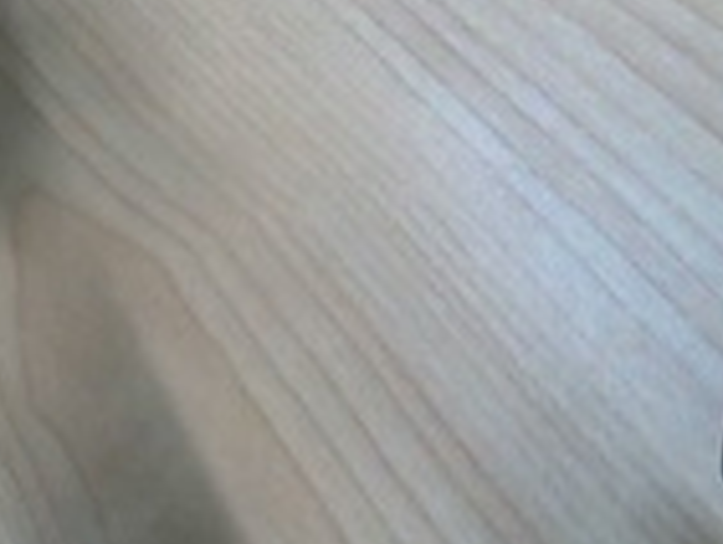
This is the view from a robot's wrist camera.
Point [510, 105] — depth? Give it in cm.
Approximately 14.8 cm.
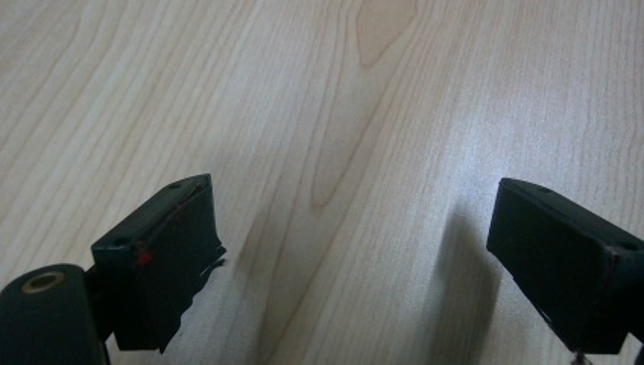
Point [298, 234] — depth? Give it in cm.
Approximately 11.1 cm.
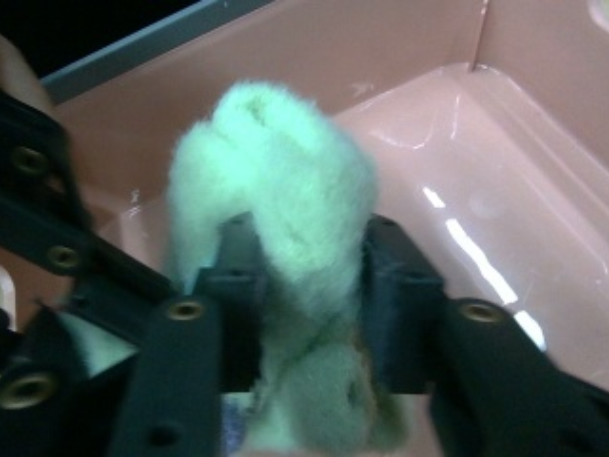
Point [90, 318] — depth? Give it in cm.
Approximately 8.2 cm.
